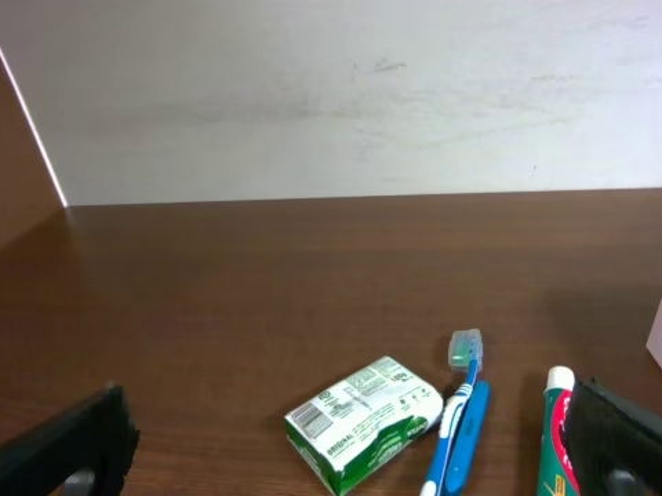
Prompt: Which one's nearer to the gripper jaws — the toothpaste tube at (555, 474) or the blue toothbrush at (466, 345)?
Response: The toothpaste tube

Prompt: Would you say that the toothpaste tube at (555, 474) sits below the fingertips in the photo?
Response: Yes

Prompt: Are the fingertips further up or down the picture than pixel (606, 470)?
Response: Up

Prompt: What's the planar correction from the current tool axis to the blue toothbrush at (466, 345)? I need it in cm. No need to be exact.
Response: Right 8 cm, then down 14 cm

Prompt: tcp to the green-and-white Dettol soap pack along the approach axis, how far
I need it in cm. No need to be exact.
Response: 12 cm

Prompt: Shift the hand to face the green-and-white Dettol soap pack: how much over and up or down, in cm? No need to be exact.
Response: Right 0 cm, then down 13 cm

